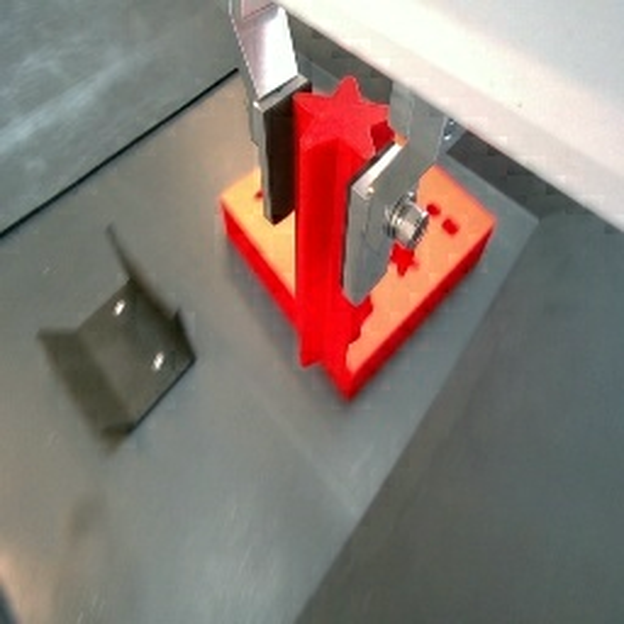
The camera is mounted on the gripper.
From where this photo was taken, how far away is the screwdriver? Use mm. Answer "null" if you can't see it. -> null
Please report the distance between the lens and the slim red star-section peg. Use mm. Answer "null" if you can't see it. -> 143 millimetres
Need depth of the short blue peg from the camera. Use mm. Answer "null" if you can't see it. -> null
